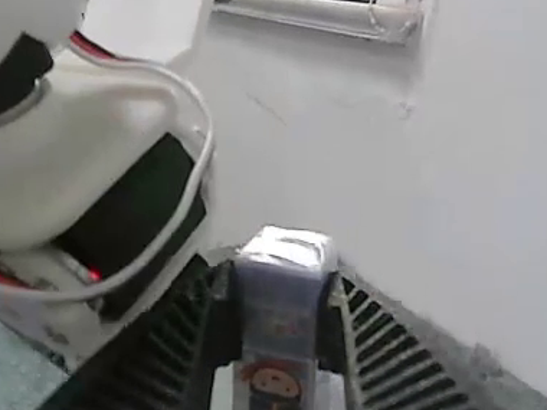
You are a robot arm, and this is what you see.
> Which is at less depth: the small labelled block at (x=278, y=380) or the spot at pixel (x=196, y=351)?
Of the two, the small labelled block at (x=278, y=380) and the spot at pixel (x=196, y=351), the one nearest the camera is the spot at pixel (x=196, y=351).
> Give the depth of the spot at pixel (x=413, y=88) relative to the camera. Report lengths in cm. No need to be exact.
The distance from the camera to the spot at pixel (x=413, y=88) is 60 centimetres.
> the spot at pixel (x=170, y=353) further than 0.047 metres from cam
Yep.
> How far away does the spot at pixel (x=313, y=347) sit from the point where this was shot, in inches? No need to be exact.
In camera coordinates, the spot at pixel (x=313, y=347) has a depth of 5 inches.
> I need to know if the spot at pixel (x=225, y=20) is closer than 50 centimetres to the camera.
Nope.
